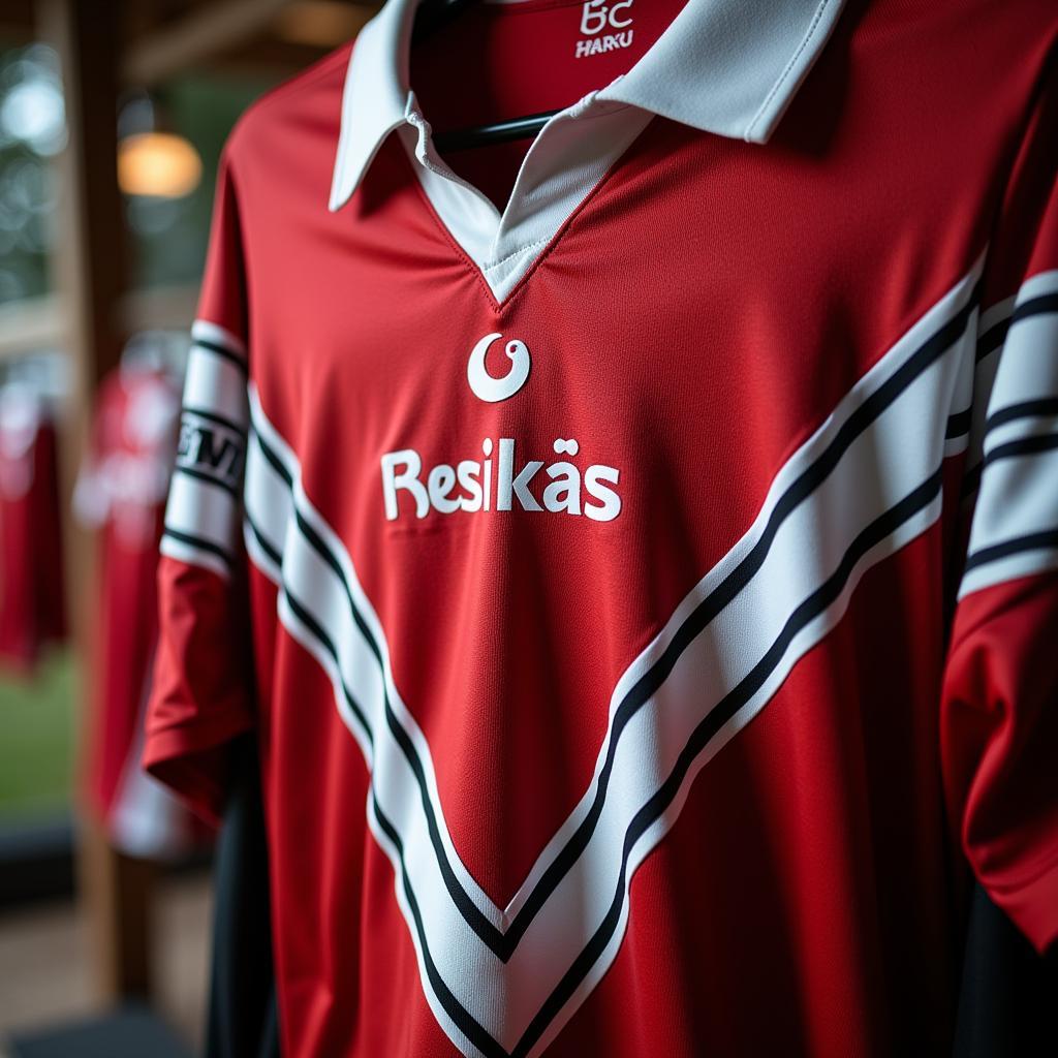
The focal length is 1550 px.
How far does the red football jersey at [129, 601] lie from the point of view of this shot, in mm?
2093
